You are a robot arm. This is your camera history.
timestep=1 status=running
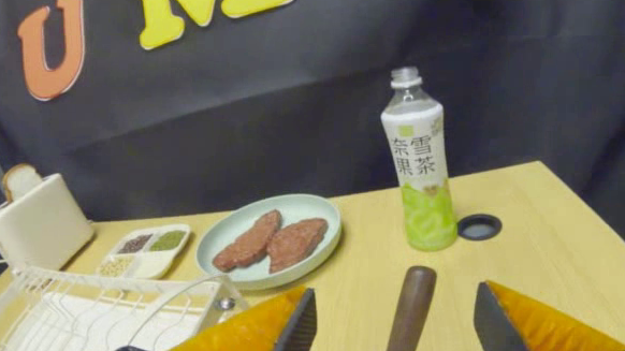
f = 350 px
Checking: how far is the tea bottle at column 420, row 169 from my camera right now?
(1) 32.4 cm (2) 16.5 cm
(1) 32.4 cm
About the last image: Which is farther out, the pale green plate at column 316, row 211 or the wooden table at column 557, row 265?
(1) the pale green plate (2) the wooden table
(1) the pale green plate
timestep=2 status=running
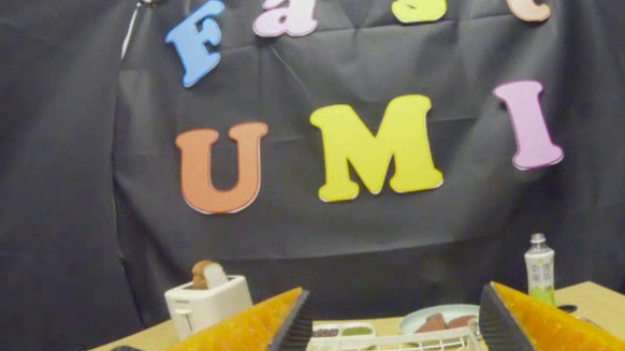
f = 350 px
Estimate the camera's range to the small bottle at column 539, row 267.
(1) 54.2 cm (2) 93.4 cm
(1) 54.2 cm
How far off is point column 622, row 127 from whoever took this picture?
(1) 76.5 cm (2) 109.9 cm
(1) 76.5 cm
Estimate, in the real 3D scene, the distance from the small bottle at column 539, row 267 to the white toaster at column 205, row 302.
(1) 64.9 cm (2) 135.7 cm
(1) 64.9 cm
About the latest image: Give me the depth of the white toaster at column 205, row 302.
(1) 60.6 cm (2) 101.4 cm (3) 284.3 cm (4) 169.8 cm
(1) 60.6 cm
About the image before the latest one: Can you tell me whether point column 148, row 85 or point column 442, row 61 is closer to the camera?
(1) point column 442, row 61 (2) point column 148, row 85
(1) point column 442, row 61
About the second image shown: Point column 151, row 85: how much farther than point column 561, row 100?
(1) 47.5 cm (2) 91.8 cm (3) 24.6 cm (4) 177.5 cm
(3) 24.6 cm
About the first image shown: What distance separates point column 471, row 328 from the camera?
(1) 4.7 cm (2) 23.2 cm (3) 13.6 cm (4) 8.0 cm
(2) 23.2 cm
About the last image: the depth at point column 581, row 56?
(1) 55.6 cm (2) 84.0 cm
(2) 84.0 cm
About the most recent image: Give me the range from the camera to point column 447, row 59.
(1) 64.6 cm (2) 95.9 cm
(2) 95.9 cm
